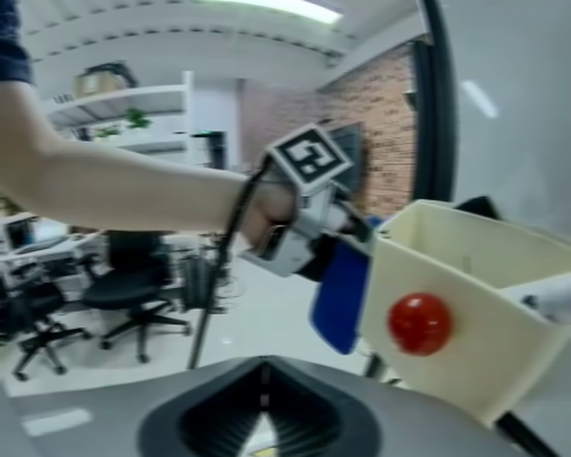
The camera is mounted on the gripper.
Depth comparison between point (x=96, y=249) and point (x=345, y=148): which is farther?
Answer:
point (x=345, y=148)
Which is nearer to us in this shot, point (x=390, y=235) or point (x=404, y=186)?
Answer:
point (x=390, y=235)
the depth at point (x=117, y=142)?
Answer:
123 cm
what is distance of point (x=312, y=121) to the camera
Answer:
295 cm
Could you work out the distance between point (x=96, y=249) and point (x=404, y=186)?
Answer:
268 cm
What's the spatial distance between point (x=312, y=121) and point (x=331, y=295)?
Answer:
324 cm
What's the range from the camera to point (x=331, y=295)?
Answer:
24 cm
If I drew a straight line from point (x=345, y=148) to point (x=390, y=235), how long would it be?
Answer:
222 cm
